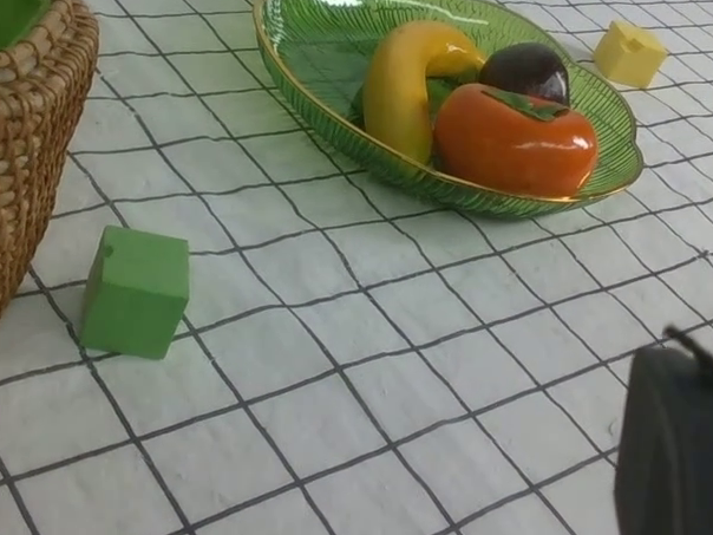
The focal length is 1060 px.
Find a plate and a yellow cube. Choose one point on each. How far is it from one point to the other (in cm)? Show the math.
Plate: at (331, 6), depth ≈ 70.7 cm
Yellow cube: at (629, 50), depth ≈ 83.8 cm
Difference across the image ≈ 23.6 cm
Depth difference = 83.8 - 70.7 = 13.1 cm
Distance = √(difference across the image² + depth difference²) = √(23.6² + 13.1²) = 27.0 cm
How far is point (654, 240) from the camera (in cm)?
65.9
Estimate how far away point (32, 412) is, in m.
0.39
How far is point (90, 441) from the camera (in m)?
0.39
